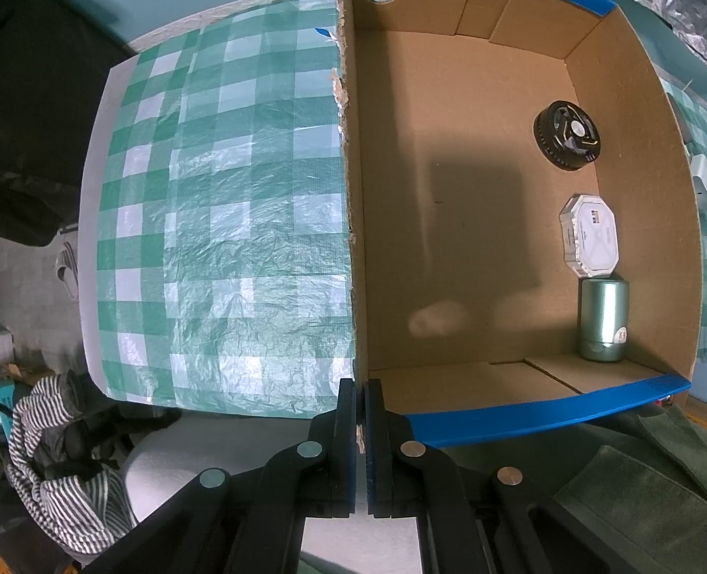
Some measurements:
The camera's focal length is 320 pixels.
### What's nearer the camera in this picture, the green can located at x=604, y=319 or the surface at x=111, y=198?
The green can located at x=604, y=319

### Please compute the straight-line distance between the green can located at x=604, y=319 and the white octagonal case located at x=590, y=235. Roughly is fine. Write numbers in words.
Seven centimetres

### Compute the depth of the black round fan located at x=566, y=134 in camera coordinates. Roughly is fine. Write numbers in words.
Eighteen centimetres

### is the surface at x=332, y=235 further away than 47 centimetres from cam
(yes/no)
No

